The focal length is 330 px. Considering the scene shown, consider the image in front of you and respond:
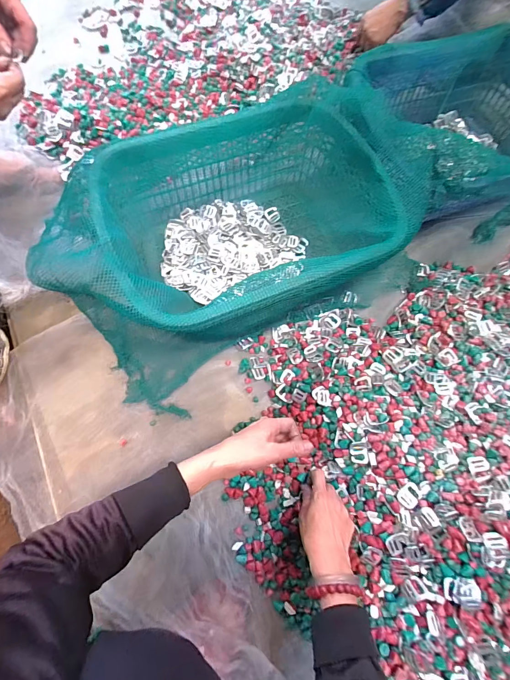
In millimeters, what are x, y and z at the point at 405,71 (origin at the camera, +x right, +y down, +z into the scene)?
(310, -551, 680)

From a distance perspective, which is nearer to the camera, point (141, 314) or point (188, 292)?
point (141, 314)

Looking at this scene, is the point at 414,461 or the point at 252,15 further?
the point at 252,15

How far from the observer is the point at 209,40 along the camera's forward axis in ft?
2.796

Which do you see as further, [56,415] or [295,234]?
[295,234]

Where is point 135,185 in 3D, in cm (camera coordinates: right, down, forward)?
(-21.0, -27.2, 58.3)

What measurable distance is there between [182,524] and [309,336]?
1.188 ft

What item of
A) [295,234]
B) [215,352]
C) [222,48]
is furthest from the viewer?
[222,48]

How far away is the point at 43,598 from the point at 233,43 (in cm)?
108.5

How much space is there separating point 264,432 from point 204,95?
0.822 m

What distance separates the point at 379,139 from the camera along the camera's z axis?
564mm

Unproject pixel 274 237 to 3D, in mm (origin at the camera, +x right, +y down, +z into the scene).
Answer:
(40, -208, 669)

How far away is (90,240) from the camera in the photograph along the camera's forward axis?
1.556ft

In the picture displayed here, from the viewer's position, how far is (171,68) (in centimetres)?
83.0

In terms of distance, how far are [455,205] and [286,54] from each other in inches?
22.30

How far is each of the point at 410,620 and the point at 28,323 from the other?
2.476 ft

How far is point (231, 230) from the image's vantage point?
0.637 metres

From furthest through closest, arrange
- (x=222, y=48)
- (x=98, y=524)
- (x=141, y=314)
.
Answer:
1. (x=222, y=48)
2. (x=141, y=314)
3. (x=98, y=524)

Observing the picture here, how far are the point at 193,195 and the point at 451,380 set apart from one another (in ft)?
1.896

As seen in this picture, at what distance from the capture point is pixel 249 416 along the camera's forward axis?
0.562 m

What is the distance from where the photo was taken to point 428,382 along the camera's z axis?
548 mm

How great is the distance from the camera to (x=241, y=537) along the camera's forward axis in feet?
1.644

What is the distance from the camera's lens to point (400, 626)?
1.499ft
